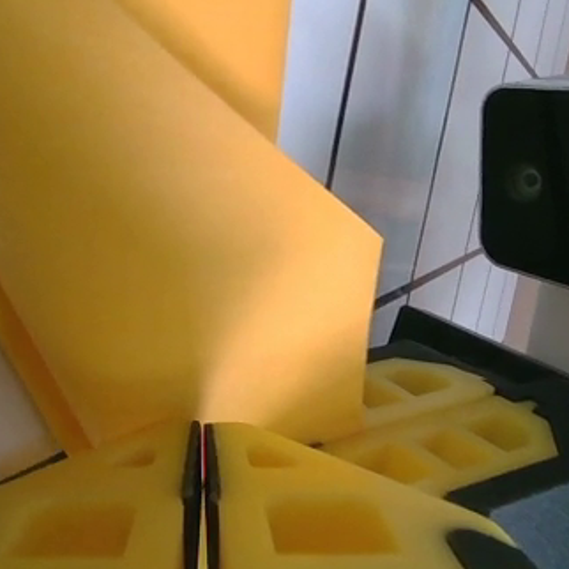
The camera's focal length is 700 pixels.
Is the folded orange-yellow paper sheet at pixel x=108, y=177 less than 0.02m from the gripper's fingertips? nope
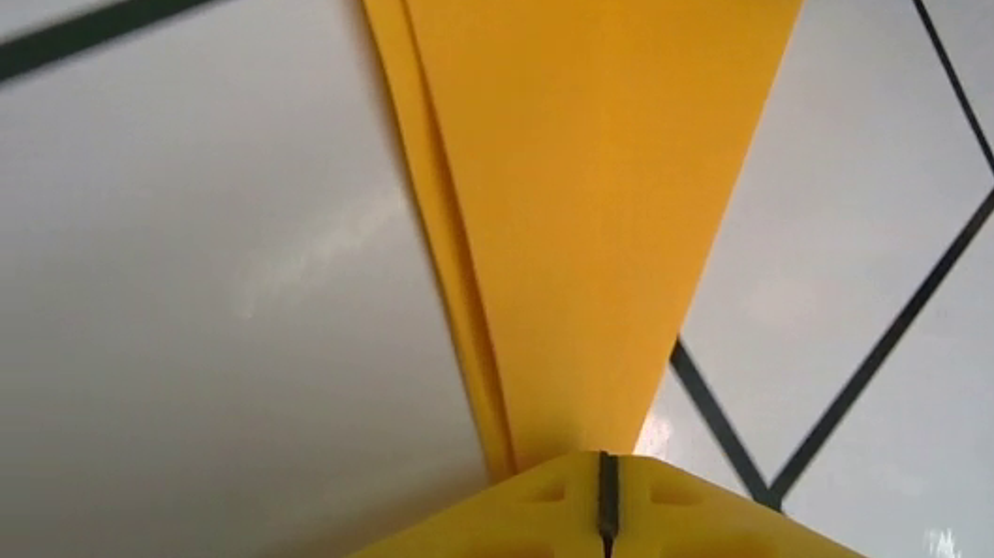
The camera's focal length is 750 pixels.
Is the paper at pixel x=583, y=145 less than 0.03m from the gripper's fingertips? nope
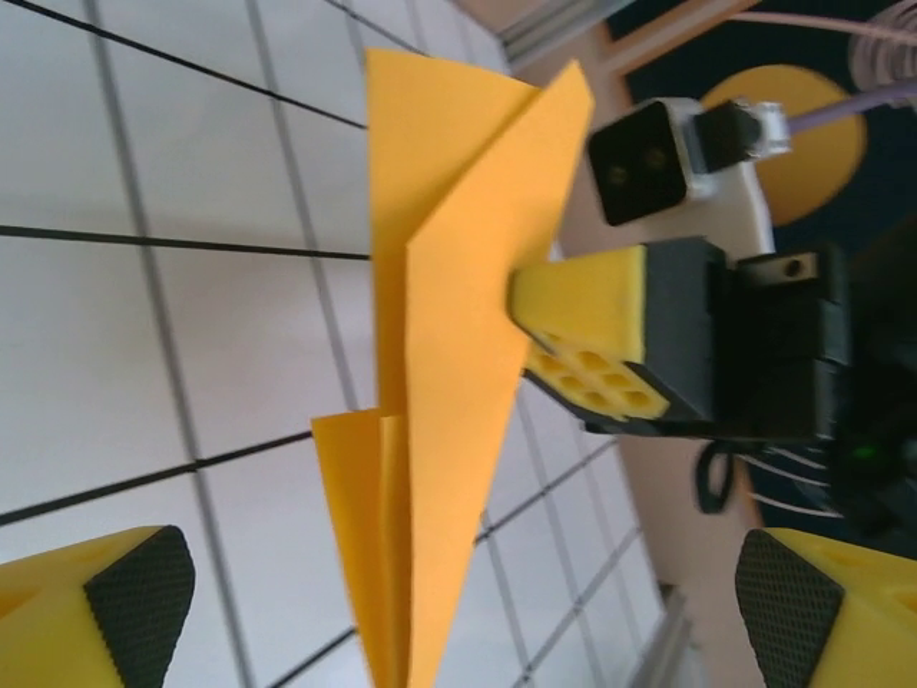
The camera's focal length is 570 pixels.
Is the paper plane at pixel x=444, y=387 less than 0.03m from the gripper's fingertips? nope
